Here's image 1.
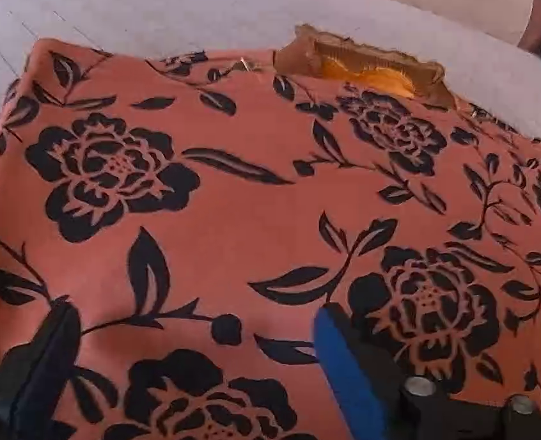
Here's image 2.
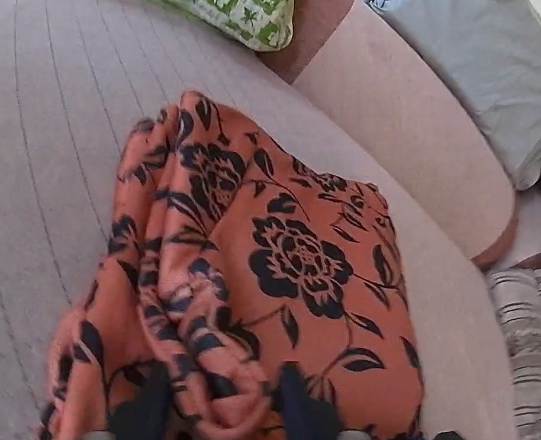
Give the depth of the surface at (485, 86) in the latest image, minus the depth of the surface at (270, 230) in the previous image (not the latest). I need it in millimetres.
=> 520
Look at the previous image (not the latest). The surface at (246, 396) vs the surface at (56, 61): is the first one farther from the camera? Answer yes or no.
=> No.
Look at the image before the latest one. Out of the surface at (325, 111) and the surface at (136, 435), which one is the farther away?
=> surface at (325, 111)
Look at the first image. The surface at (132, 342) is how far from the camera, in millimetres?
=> 118
